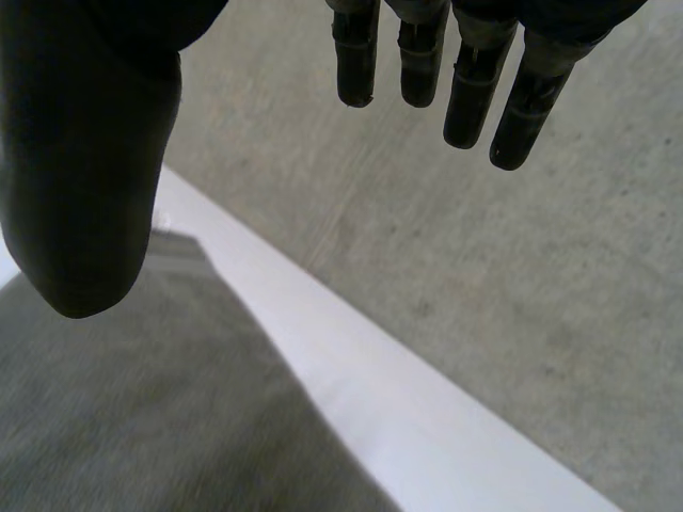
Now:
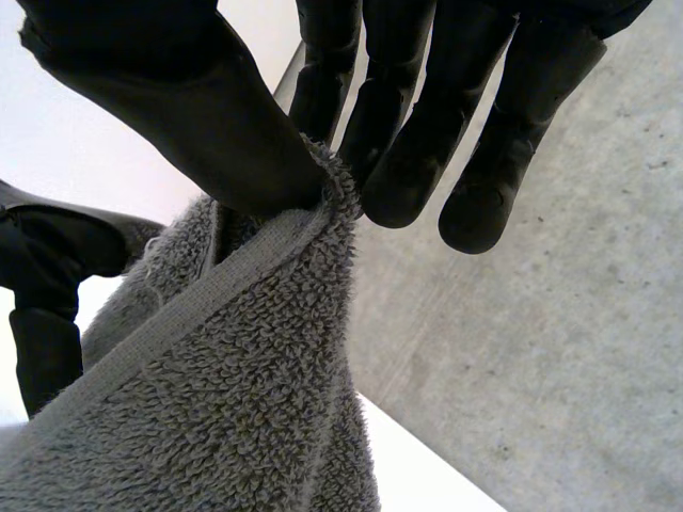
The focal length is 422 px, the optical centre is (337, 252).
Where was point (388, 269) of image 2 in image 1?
[315, 127]
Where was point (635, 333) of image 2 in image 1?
[560, 188]
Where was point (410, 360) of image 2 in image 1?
[337, 223]
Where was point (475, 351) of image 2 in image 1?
[401, 212]
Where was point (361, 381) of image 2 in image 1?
[289, 247]
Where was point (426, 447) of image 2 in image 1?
[351, 307]
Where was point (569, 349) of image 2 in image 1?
[494, 207]
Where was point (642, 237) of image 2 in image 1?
[583, 82]
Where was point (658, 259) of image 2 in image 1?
[595, 108]
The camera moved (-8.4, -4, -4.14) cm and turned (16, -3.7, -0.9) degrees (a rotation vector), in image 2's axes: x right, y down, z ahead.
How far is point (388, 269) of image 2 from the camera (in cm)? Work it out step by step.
Match in image 1: (315, 127)
Lens distortion: small
Corrected for the turn = (315, 127) rotated by (-16, 3.7, 0.9) degrees = (344, 248)
Shift in x = 344 - 388 = -44 px
Pixels from centre = 344 - 337 = 7 px
Depth = (focal length * move right - pixels from centre * move ahead) / shift = (422 * (-8.4) - 7 * (-4.14)) / (-44) = (-3544.8 - (-28.98)) / (-44) = -3515.82 / (-44) = 79.9 cm
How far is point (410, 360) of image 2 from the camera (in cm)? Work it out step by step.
Match in image 1: (337, 223)
Lens distortion: small
Corrected for the turn = (337, 223) rotated by (-16, 3.7, 0.9) degrees = (364, 343)
Shift in x = 364 - 410 = -46 px
Pixels from centre = 364 - 337 = 27 px
Depth = (focal length * move right - pixels from centre * move ahead) / shift = (422 * (-8.4) - 27 * (-4.14)) / (-46) = (-3544.8 - (-111.78)) / (-46) = -3433.02 / (-46) = 74.6 cm
